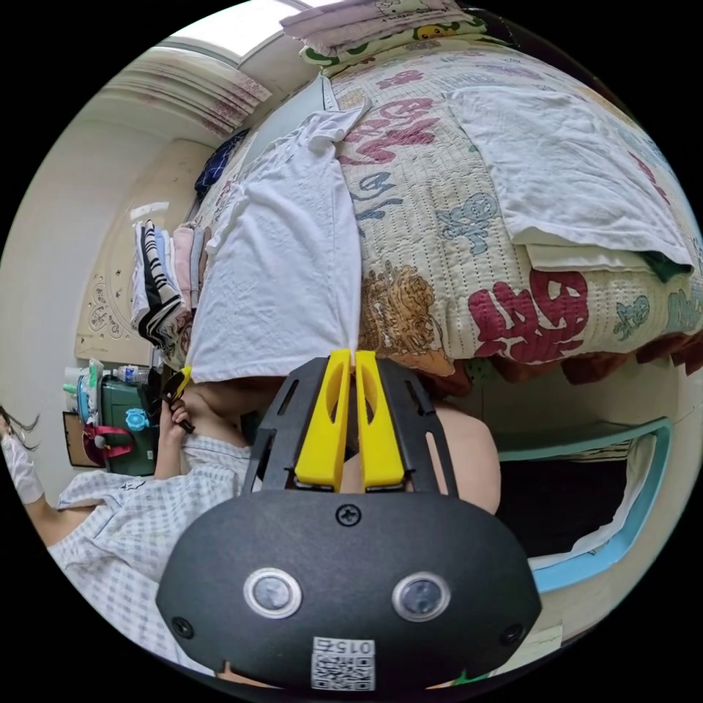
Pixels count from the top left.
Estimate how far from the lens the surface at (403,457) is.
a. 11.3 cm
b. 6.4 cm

b

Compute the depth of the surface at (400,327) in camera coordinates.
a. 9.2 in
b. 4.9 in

a

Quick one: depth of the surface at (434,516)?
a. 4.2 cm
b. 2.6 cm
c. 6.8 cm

a

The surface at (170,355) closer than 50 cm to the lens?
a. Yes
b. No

b

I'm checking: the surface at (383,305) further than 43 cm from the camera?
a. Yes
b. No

b

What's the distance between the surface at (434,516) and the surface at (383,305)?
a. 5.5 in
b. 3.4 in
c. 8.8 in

c

